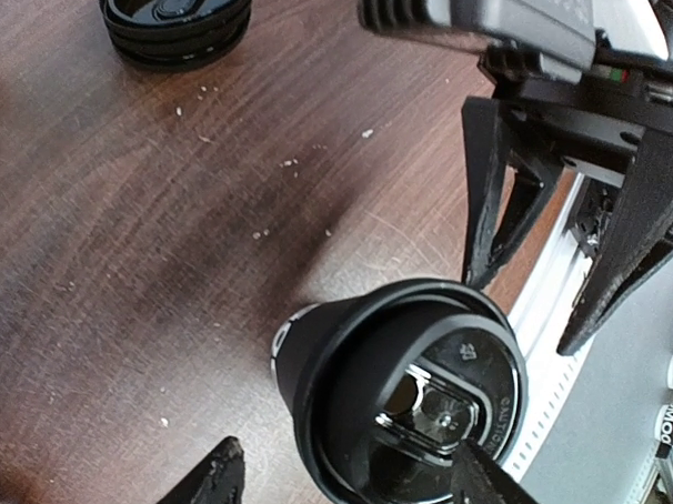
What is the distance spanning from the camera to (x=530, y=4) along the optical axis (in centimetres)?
5.2

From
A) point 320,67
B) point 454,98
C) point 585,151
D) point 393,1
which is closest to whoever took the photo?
point 393,1

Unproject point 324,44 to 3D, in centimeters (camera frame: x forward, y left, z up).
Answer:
(24.3, 0.9, 15.0)

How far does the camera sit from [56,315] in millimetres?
165

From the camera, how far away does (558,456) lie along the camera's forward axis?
0.971 ft

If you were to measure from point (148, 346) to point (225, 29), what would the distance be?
0.18 metres

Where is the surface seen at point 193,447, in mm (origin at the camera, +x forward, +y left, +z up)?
(186, 84, -113)

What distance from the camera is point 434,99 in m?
0.28

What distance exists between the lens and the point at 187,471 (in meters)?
0.18

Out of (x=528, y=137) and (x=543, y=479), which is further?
(x=543, y=479)

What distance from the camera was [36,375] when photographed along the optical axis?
156 mm

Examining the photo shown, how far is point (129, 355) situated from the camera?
0.18 metres

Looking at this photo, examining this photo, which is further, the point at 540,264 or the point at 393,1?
the point at 540,264

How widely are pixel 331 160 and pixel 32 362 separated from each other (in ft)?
0.73

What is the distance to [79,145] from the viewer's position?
178 mm

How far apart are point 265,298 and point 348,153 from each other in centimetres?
10.7

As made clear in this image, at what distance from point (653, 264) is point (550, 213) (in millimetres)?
231

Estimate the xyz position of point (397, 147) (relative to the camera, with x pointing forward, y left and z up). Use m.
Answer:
(0.256, -0.043, 0.074)

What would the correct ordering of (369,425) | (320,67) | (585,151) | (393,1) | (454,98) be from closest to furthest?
1. (393,1)
2. (369,425)
3. (585,151)
4. (320,67)
5. (454,98)

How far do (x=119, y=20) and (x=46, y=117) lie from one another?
0.08 meters

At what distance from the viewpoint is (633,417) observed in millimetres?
366

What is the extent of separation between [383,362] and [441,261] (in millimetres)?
175
